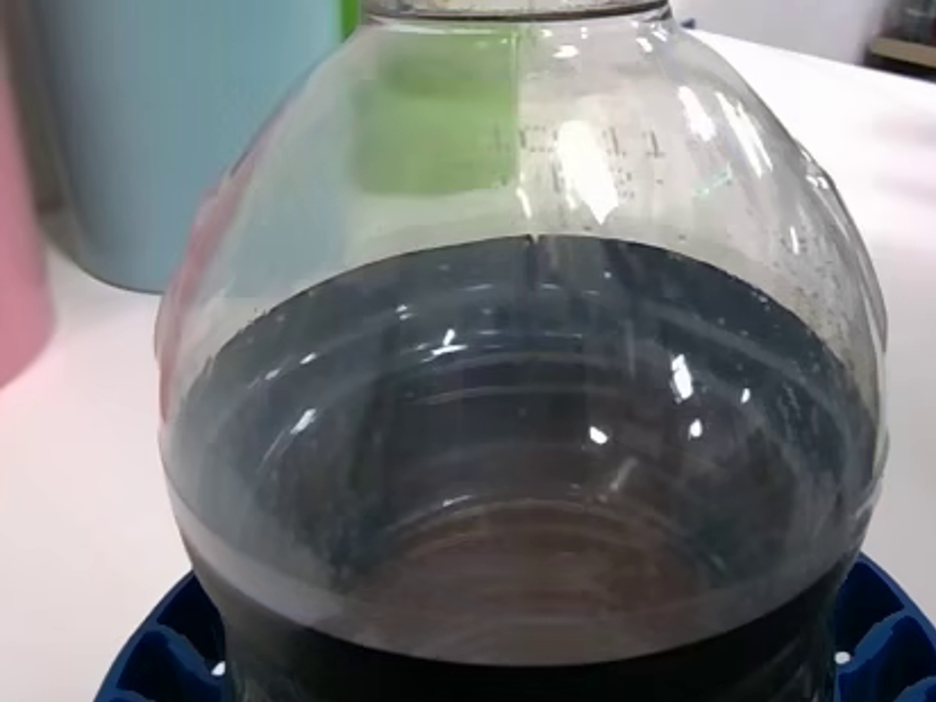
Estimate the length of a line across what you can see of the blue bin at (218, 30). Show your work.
Real size ≈ 13.9 cm
Opposite edges: (42, 57), (337, 13)
Apparent size = √((337 − 42)² + (57 − 13)²) = 298 px
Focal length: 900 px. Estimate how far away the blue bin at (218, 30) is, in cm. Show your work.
Distance from the camera = focal length × real size ÷ apparent size = 900 × 13.9 ÷ 298 = 42.0 cm
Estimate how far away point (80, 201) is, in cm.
44.9
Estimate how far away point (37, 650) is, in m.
0.270
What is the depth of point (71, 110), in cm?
42.5
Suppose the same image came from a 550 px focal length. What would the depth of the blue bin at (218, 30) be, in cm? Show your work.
Distance from the camera = focal length × real size ÷ apparent size = 550 × 13.9 ÷ 298 = 25.7 cm
